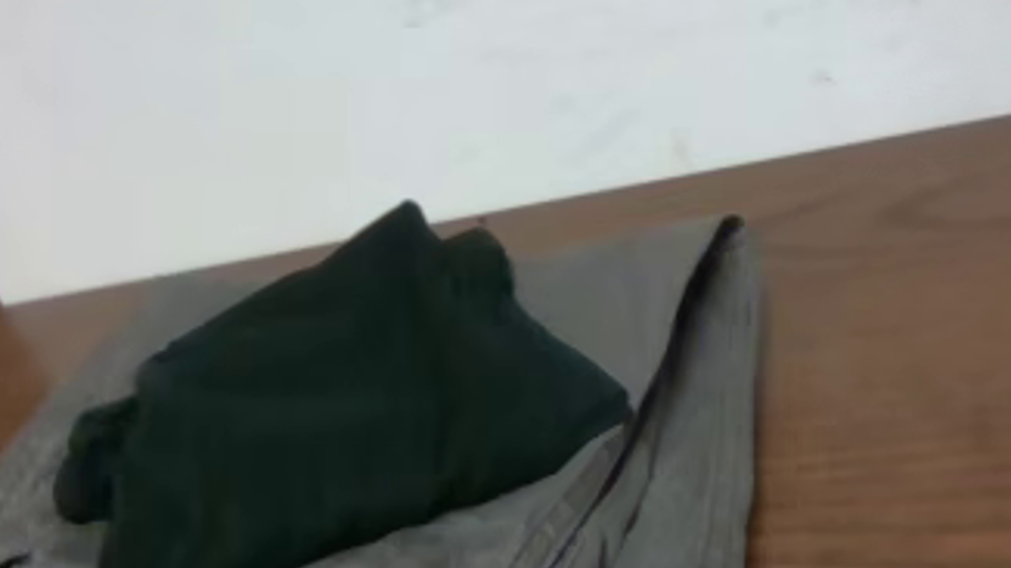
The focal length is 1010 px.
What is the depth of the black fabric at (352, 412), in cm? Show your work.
True size ≈ 15.7 cm
Edge pixels: (101, 562), (522, 311)
Size in the image = √((522 − 101)² + (562 − 311)²) = 490 px
Distance = focal length × true size ÷ size in the image = 1010 × 15.7 ÷ 490 = 32.4 cm
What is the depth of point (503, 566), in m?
0.285
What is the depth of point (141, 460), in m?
0.321
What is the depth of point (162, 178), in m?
0.627
